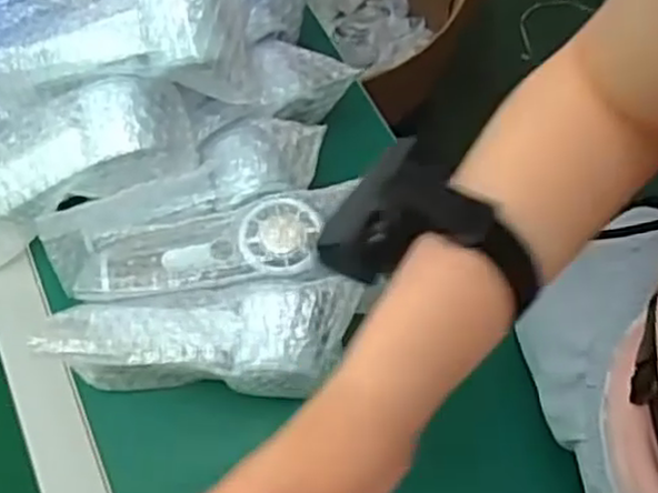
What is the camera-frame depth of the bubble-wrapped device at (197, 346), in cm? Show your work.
Opposite edges: (32, 338), (347, 338)
True span parallel to the image plane ≈ 20.2 cm
Apparent span = 347 - 32 = 315 px
Focal length ≈ 780 px
Depth = focal length × true span / apparent span = 780 × 20.2 / 315 = 50.0 cm
